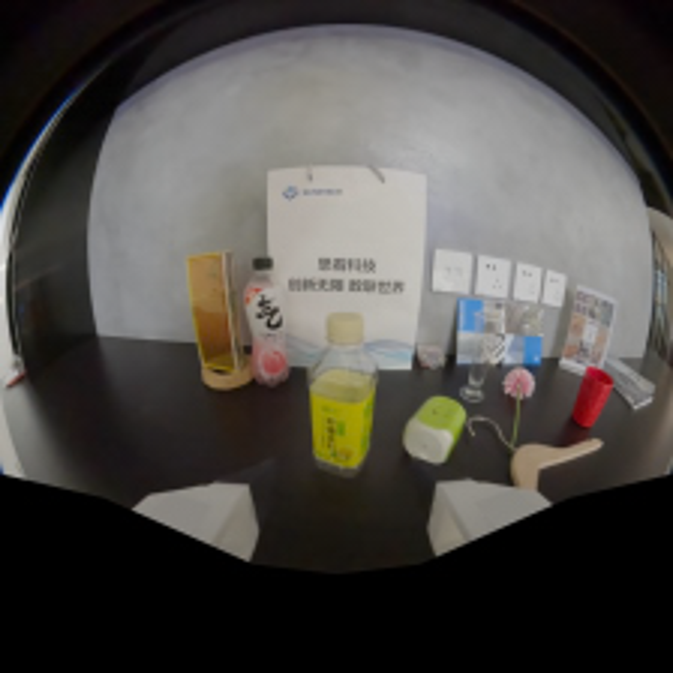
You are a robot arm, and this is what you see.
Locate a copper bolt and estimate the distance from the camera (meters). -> Not in this picture
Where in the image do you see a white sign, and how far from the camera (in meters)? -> [347, 247], 0.397 m
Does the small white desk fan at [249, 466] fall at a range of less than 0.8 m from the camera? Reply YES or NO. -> Not found
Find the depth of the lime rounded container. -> 0.254 m
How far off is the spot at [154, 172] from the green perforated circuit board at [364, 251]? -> No green perforated circuit board visible
